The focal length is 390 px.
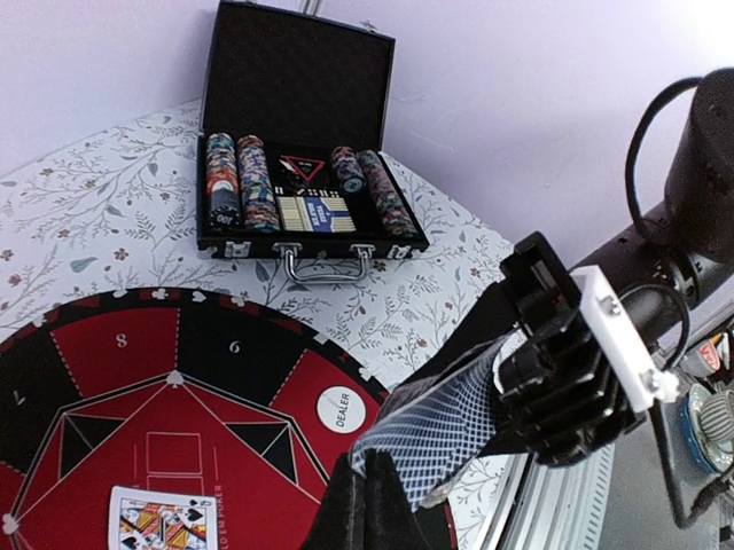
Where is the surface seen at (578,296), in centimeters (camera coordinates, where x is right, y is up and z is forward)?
(8.9, -1.1, 14.5)

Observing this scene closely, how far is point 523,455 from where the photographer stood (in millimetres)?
390

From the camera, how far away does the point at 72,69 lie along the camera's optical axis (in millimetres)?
365

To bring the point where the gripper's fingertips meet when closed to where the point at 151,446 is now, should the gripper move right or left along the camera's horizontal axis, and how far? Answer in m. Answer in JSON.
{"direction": "left", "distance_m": 0.173}

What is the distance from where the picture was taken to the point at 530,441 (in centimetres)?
8.4

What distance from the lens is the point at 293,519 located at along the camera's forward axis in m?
0.27

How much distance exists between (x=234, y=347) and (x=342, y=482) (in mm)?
304

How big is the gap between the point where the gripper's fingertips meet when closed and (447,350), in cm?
8.7

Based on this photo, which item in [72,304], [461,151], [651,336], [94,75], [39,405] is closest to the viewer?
[651,336]

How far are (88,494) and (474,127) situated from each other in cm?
73.8

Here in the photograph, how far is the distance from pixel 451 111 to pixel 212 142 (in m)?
0.42

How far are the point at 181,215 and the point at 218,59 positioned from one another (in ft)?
0.78

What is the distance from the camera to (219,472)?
0.27 meters

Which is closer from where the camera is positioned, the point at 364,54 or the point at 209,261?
the point at 209,261

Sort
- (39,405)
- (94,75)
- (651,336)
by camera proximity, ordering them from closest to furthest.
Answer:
(651,336) → (39,405) → (94,75)

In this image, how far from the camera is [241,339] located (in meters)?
0.36

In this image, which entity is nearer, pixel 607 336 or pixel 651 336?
pixel 607 336

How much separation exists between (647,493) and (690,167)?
1.830 ft

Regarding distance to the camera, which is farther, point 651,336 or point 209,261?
point 209,261

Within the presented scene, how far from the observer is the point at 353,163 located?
55.7 centimetres

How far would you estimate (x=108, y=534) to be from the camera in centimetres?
20.3

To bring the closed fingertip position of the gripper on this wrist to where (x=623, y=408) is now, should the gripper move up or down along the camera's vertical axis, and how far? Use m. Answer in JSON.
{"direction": "up", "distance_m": 0.018}

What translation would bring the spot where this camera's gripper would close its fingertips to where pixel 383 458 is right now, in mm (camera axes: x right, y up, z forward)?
(4, 7, -9)

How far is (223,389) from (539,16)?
26.32 inches

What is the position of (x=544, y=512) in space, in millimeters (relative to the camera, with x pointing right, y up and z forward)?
(201, -270, 346)

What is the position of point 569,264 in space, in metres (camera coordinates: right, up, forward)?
(0.392, 0.012, 0.674)

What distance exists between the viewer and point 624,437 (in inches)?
18.05
